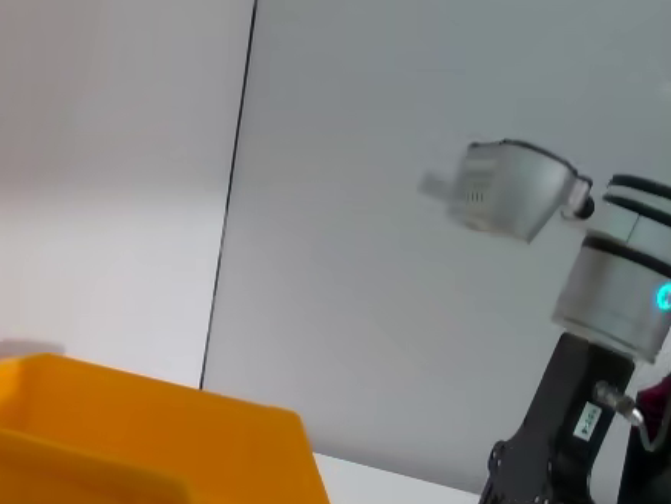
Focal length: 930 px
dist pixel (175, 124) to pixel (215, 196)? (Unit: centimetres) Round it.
11cm
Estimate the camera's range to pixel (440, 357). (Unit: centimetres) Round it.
85cm
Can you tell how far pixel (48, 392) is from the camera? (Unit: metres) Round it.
0.59m
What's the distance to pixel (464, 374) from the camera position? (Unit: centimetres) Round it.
84cm
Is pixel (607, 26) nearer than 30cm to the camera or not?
No
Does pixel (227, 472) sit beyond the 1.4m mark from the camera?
No
